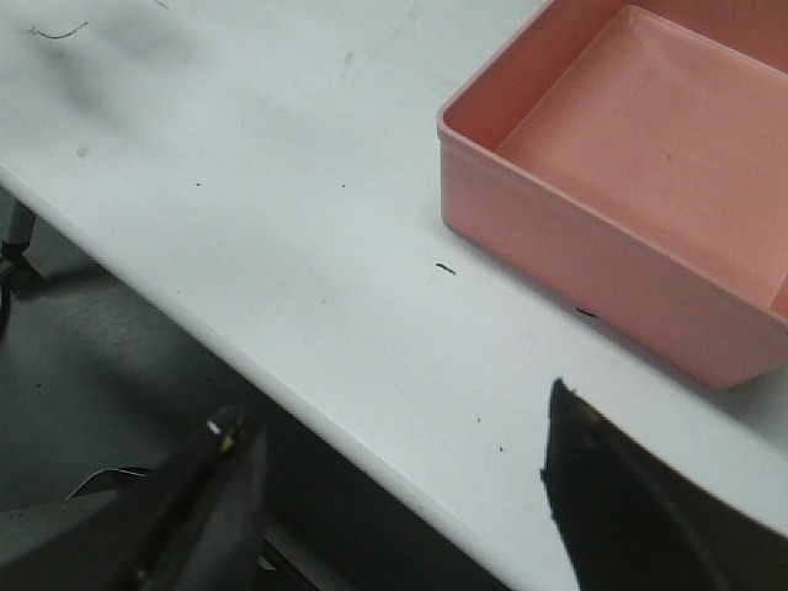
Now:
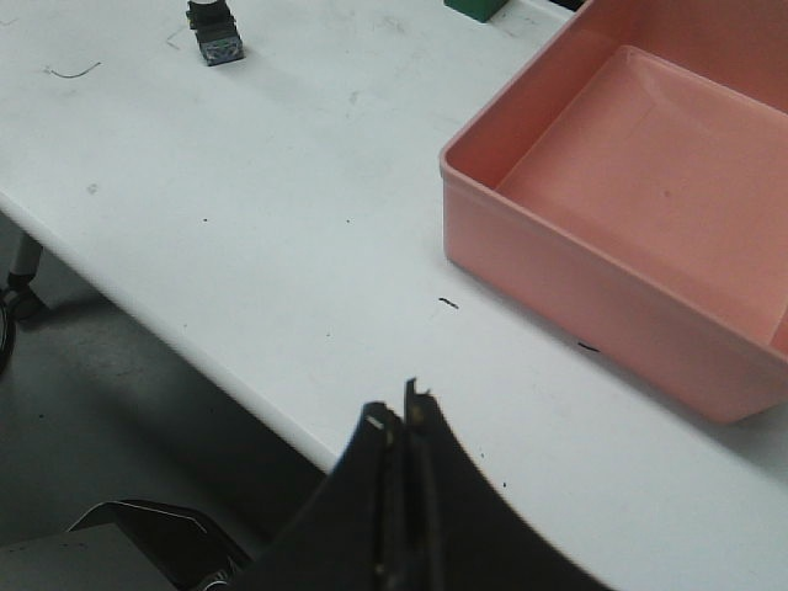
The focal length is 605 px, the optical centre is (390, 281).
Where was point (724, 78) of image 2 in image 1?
[729, 38]
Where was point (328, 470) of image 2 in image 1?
[329, 440]
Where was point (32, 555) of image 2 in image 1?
[33, 522]
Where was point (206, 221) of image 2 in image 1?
[198, 185]
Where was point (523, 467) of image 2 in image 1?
[521, 431]
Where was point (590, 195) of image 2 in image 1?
[590, 159]
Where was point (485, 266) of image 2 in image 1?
[484, 231]
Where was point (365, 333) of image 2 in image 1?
[362, 299]
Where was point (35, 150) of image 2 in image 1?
[22, 114]
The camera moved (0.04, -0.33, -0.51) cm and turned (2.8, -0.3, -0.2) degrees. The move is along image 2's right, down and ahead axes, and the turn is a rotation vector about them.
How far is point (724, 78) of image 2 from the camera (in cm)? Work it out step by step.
In image 1: (729, 38)
Lens distortion: small
Corrected for the turn = (729, 38) rotated by (-2.8, 0.3, 0.2) degrees = (728, 72)
Parallax in y = 72 - 78 = -6 px, too small to triangulate
Depth ~ 52.9 cm
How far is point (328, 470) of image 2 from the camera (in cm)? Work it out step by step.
In image 1: (329, 440)
Lens distortion: small
Corrected for the turn = (329, 440) rotated by (-2.8, 0.3, 0.2) degrees = (331, 472)
Parallax in x = 331 - 328 = 3 px, too small to triangulate
Depth ~ 37.0 cm
